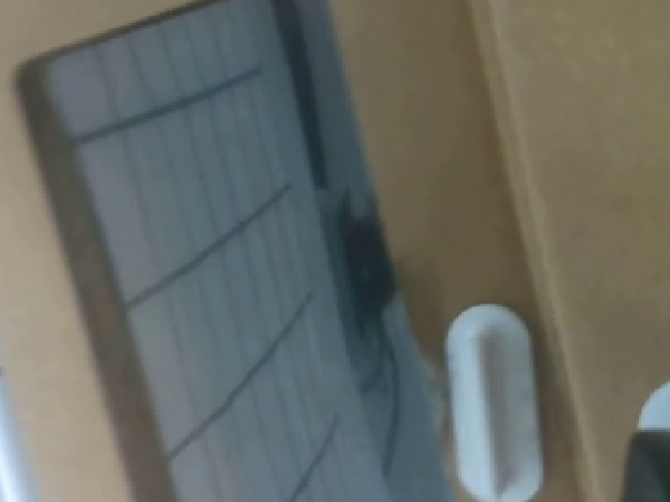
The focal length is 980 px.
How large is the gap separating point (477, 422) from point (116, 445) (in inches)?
3.61

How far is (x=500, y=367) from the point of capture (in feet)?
0.60

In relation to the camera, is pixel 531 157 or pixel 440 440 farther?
pixel 440 440

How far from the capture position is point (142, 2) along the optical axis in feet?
0.68

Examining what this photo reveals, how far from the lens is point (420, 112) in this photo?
0.18 meters

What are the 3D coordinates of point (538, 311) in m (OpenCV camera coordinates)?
(0.037, 0.011, 0.181)

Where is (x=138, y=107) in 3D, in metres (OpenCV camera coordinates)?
(-0.042, -0.031, 0.213)

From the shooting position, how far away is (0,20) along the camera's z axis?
22.5cm

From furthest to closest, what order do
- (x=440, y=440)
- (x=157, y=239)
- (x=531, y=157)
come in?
(x=157, y=239), (x=440, y=440), (x=531, y=157)

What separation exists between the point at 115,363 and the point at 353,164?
0.08 meters

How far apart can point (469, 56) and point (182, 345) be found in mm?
91

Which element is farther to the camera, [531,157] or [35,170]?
[35,170]

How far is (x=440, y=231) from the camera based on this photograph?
187 millimetres

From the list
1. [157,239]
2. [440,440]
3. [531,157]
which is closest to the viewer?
[531,157]

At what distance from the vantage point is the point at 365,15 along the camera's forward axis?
0.19m

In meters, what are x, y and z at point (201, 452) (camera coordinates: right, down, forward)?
(-0.030, 0.046, 0.223)

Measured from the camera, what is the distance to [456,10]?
0.18 metres

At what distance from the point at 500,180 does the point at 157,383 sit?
0.309ft

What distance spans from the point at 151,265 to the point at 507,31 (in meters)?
0.10

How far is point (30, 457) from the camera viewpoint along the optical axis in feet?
0.79

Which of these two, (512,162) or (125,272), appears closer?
(512,162)

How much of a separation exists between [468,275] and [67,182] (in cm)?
9.6

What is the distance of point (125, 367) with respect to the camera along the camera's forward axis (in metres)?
0.23
